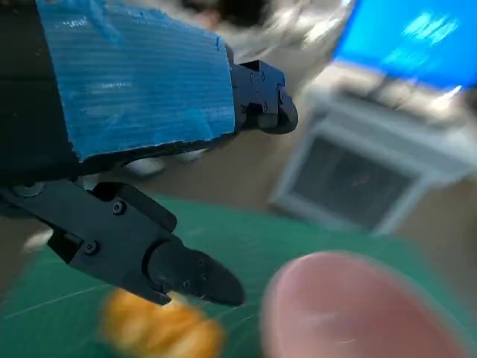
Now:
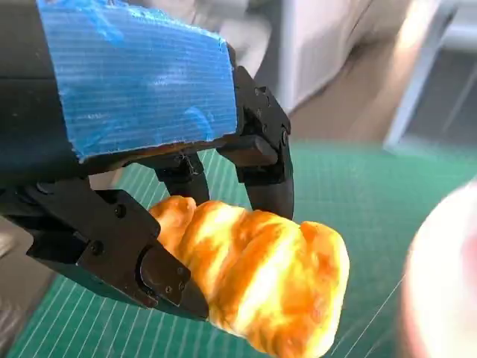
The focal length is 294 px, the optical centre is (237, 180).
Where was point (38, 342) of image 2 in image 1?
out of view
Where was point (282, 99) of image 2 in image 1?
hidden
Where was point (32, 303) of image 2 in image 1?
out of view
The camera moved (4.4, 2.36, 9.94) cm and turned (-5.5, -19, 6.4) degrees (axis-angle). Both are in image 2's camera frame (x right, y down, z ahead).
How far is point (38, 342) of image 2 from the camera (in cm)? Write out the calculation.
Same point in image 1: out of view, so can't triangulate
Depth ≈ 20.0 cm
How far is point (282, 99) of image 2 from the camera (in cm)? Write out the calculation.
Same point in image 1: hidden, so can't triangulate
Depth ≈ 136.8 cm
